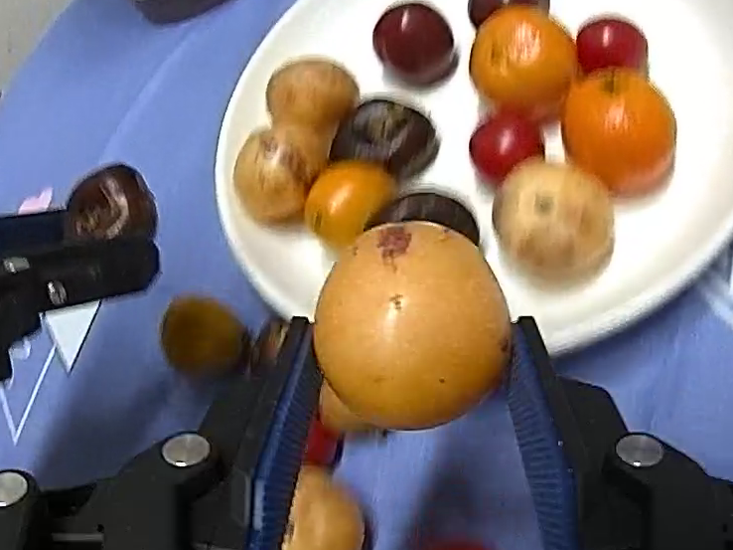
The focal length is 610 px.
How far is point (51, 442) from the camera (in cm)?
27.2
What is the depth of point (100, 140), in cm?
39.5
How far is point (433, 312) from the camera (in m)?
0.107
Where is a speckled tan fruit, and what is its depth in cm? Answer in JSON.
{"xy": [410, 317], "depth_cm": 10.7}
